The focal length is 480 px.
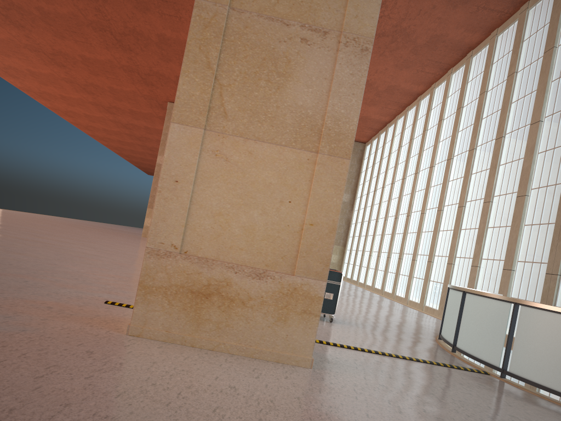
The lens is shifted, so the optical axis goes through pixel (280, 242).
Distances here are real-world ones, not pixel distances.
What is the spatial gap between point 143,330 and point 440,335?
33.5ft

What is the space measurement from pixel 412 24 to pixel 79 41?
31.4 meters

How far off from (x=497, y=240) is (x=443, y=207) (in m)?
8.15

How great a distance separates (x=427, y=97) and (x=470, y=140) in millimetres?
12133

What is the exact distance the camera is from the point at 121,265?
1911cm

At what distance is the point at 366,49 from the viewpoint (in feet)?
26.6

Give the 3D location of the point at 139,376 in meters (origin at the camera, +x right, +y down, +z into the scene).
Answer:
(-1.70, 1.62, 5.87)

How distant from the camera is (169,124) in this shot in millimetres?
61219

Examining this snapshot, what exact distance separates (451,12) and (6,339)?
2975cm

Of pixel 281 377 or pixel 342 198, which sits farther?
pixel 342 198

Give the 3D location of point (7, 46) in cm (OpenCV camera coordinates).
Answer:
(-2885, -2073, 5131)

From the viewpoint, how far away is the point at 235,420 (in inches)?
198

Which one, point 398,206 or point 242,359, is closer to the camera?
point 242,359

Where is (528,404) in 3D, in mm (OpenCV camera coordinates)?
(4382, 2855, 8550)

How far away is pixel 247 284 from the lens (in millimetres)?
7968

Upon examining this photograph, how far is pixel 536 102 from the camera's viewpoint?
22949 mm

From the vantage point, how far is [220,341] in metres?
7.93

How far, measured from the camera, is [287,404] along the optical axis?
5.88m

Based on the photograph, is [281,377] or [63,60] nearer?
[281,377]

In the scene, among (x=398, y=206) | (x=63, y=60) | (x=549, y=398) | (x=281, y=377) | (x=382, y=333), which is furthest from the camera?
(x=63, y=60)

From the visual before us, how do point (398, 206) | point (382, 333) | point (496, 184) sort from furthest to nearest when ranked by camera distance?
point (398, 206) > point (496, 184) > point (382, 333)

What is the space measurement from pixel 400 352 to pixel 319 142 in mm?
5785

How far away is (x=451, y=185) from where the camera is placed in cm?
3179
